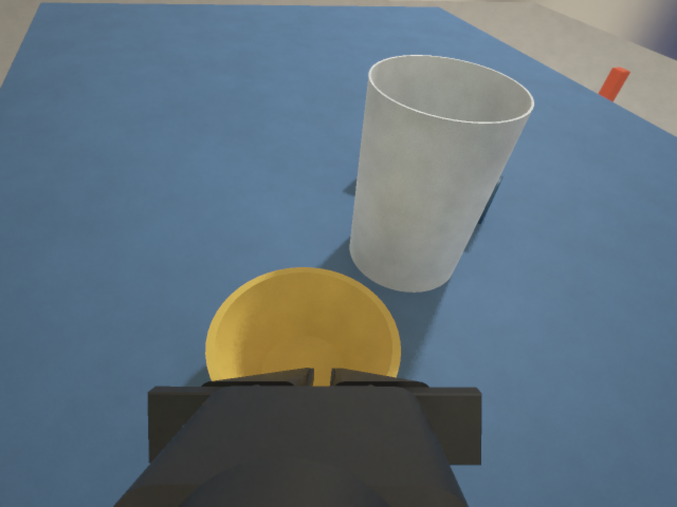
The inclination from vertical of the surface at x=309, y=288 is 30°.
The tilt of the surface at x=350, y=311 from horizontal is 58°.
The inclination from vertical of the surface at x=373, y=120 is 2°.
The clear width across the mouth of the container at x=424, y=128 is 95 mm.
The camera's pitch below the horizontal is 44°.
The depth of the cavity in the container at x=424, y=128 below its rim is 137 mm.
